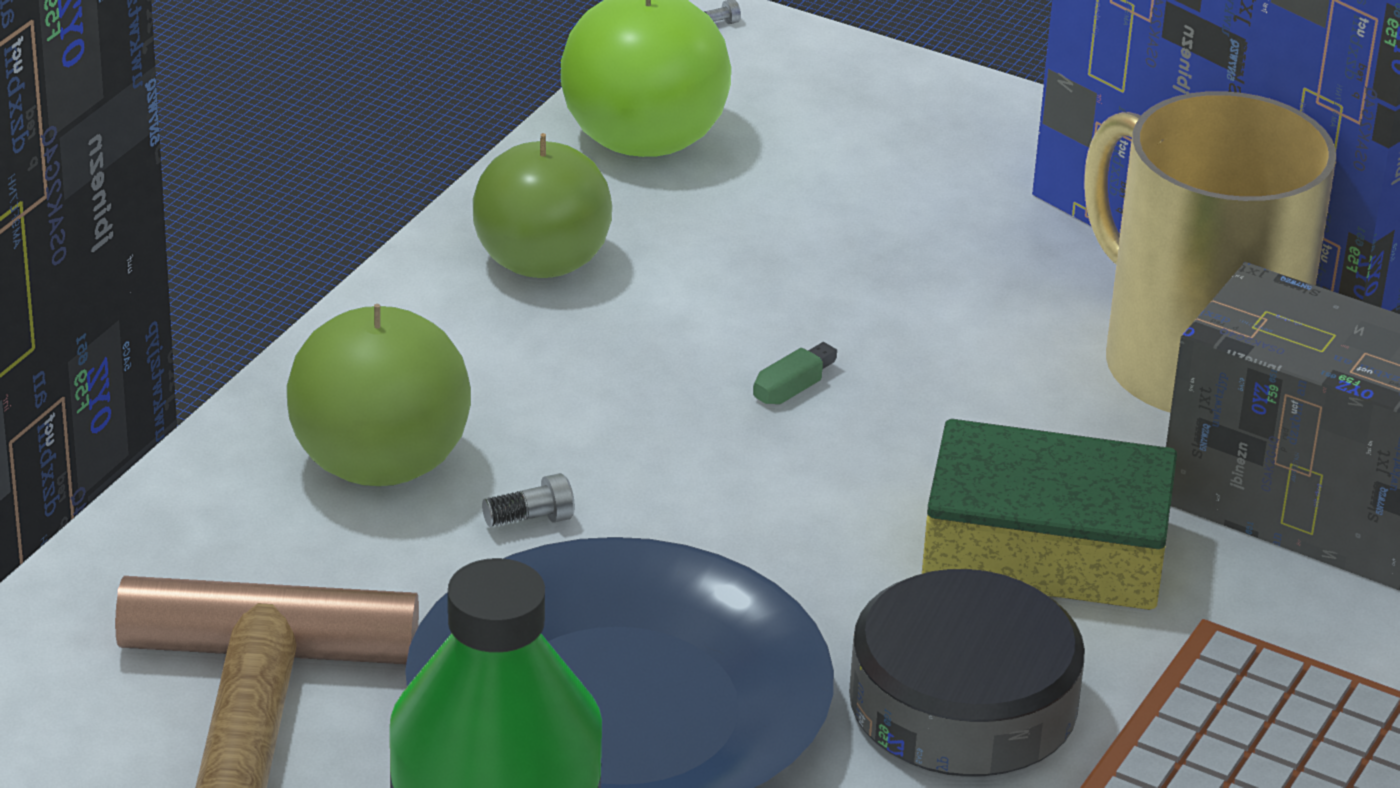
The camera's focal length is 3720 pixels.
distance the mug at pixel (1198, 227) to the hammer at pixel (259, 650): 41 cm
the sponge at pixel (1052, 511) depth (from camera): 142 cm
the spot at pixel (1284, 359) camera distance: 143 cm
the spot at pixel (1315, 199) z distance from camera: 149 cm
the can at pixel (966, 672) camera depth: 135 cm
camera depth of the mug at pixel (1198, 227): 148 cm
